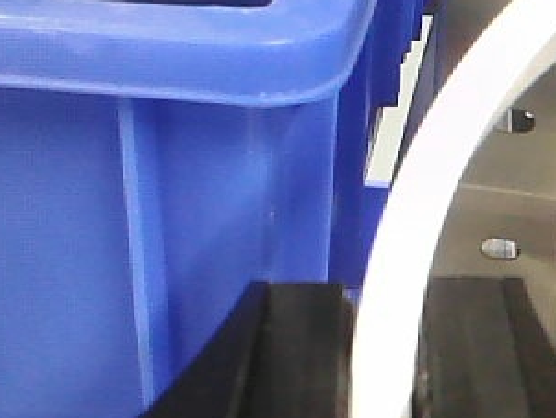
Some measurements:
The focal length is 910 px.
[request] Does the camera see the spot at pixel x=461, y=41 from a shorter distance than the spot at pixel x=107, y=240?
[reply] no
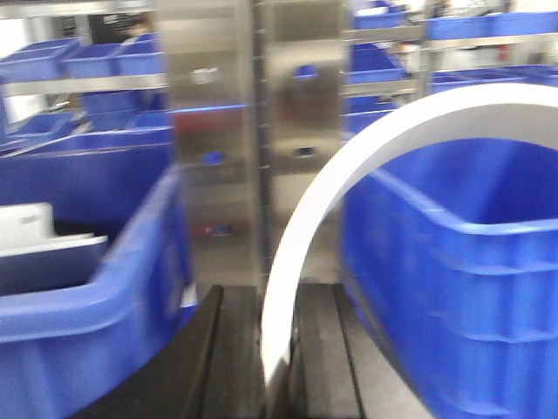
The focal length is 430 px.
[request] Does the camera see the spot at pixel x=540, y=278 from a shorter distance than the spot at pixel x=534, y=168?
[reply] yes
